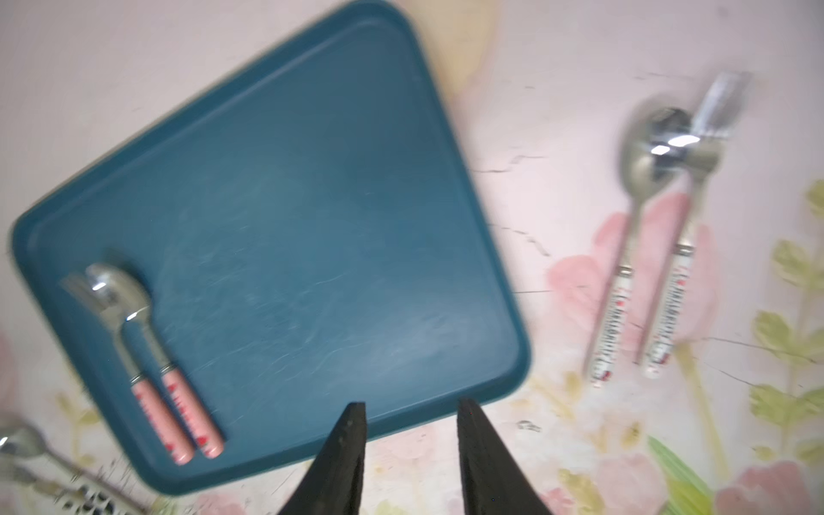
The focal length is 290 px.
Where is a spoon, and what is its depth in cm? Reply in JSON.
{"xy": [113, 283], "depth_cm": 23.3}
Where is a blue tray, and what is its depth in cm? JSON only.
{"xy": [287, 211], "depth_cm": 21.9}
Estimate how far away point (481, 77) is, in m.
0.19
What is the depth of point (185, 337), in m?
0.25
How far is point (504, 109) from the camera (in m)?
0.19
